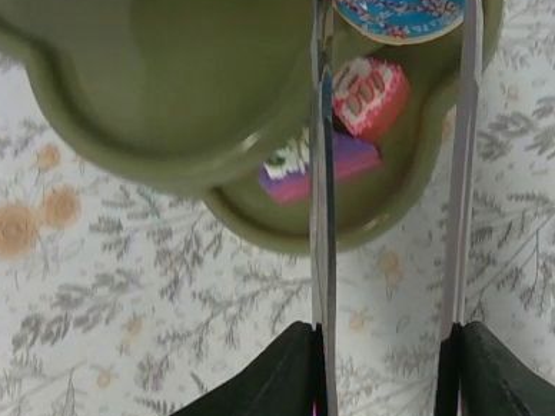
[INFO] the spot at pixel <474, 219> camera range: 365 millimeters
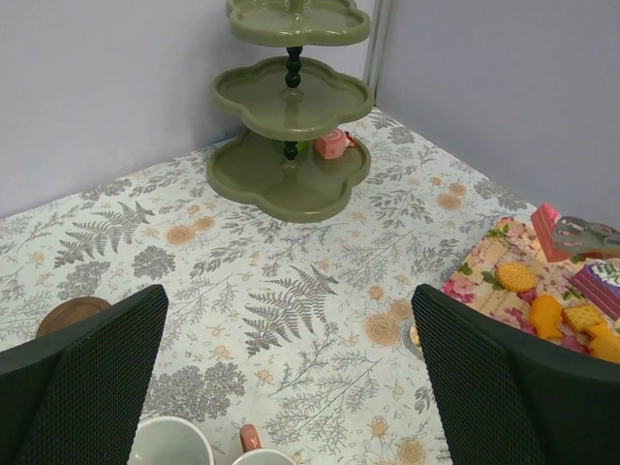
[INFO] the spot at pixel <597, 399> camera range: 62 millimeters
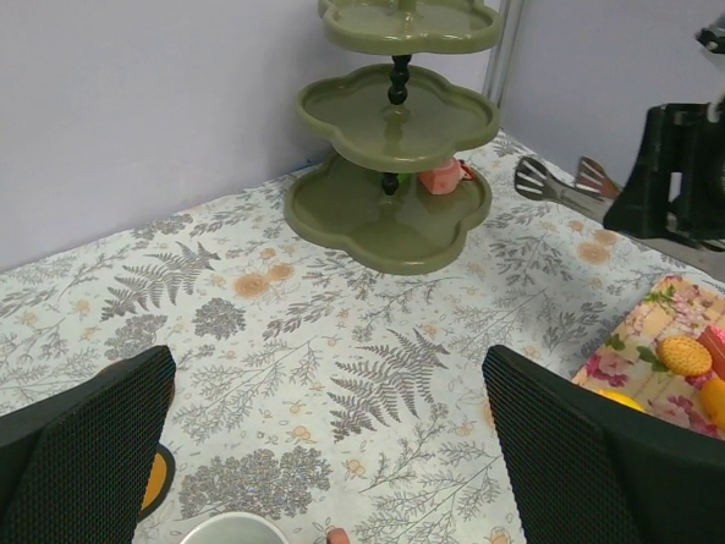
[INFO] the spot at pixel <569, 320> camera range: 593 millimeters
